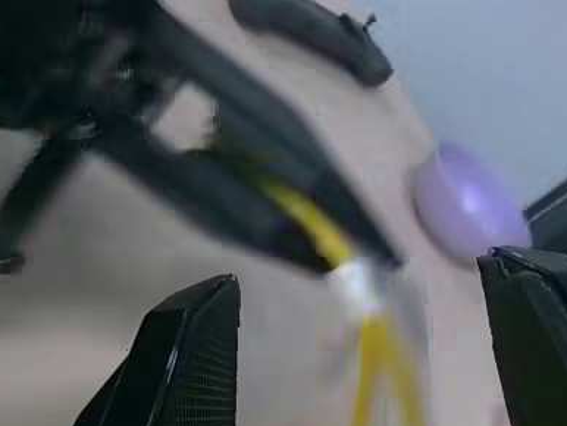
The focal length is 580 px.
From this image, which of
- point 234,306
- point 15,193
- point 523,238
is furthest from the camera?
point 523,238

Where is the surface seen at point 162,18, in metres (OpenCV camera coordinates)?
(-0.026, -0.043, 0.130)

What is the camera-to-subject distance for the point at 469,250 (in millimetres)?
479

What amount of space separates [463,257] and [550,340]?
1.540 feet

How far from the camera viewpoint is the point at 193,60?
12.8 centimetres

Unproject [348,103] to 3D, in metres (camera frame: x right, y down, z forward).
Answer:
(0.066, -0.108, 0.578)

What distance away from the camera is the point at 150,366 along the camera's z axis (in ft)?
0.236

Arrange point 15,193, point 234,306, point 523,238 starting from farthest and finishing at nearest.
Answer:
point 523,238, point 15,193, point 234,306

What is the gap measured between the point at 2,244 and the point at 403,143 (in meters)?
0.496

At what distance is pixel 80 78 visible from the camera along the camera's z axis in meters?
0.133

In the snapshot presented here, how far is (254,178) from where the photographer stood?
0.131m

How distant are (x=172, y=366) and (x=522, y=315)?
0.153 feet

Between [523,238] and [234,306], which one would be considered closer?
[234,306]

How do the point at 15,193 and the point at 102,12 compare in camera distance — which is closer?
the point at 102,12

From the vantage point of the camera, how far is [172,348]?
0.074 meters

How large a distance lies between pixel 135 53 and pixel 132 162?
0.084 ft

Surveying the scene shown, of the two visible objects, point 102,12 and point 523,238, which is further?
point 523,238

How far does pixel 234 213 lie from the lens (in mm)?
131

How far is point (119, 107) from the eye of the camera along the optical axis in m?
0.141

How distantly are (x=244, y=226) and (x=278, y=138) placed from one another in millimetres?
21

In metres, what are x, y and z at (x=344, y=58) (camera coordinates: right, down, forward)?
(0.063, -0.158, 0.594)

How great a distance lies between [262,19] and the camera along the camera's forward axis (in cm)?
51.1
